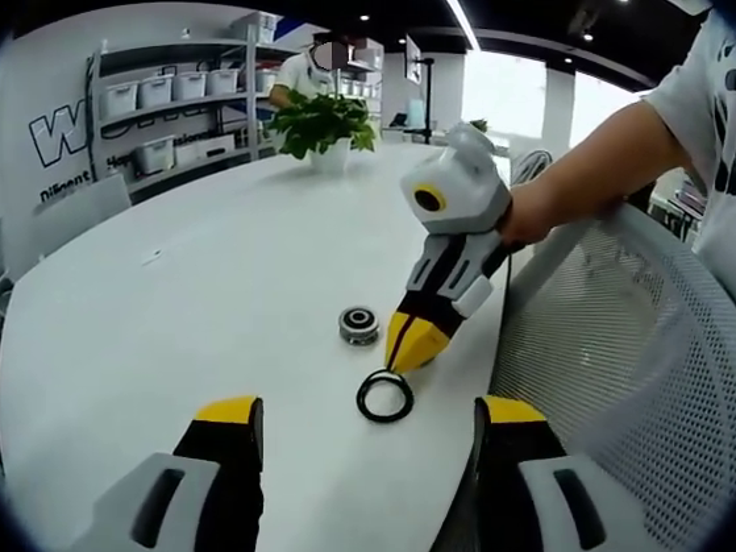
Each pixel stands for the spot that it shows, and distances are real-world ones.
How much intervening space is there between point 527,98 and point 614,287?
5.86 metres

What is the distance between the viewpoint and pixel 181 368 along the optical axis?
9.28 inches

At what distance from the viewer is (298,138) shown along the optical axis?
2.666ft

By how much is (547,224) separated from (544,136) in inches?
227.24

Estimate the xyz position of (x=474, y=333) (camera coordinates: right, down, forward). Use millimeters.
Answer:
(119, 65, 292)

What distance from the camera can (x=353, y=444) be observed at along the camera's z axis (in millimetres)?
190

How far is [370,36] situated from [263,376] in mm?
6017

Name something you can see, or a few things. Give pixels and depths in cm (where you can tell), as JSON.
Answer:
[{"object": "ring", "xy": [361, 402]}, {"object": "wheel", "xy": [357, 326], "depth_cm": 27.8}]

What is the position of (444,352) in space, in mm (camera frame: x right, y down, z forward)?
(77, 78, 271)

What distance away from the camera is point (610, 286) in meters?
0.19

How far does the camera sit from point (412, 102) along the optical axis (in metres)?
1.86

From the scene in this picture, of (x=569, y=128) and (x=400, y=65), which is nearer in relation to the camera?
(x=569, y=128)

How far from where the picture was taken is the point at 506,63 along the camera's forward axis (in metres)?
3.79

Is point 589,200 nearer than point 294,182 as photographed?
Yes

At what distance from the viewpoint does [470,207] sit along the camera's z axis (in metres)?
0.19

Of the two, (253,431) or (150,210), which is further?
(150,210)

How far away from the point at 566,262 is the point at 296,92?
91.9cm

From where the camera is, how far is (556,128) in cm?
396.2
